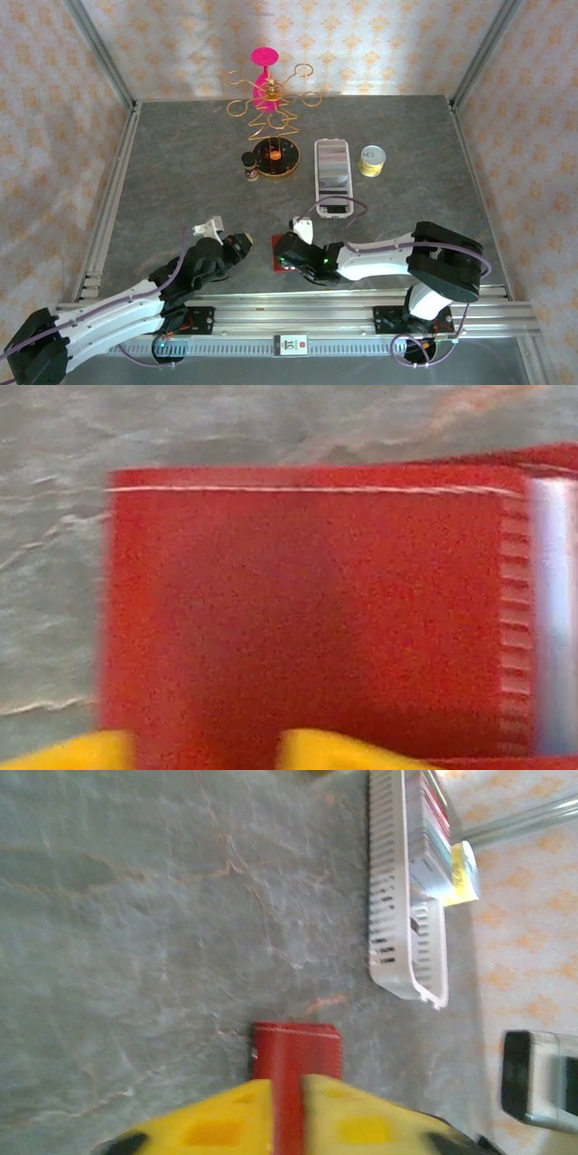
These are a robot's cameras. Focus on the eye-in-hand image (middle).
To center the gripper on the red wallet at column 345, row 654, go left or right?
right

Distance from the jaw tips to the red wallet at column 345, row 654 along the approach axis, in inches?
0.2 inches

